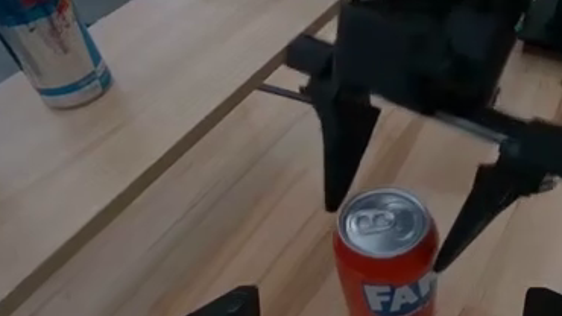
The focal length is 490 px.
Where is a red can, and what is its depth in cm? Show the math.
Location: (386, 237)
Opposite edges: (339, 270), (432, 270)
Apparent size = 432 − 339 = 93 px
Physical size ≈ 5.5 cm
Depth = focal length × physical size / apparent size = 490 × 5.5 / 93 = 29.0 cm
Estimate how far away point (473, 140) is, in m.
0.51
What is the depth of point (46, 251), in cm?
26.9
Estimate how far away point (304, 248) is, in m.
0.44
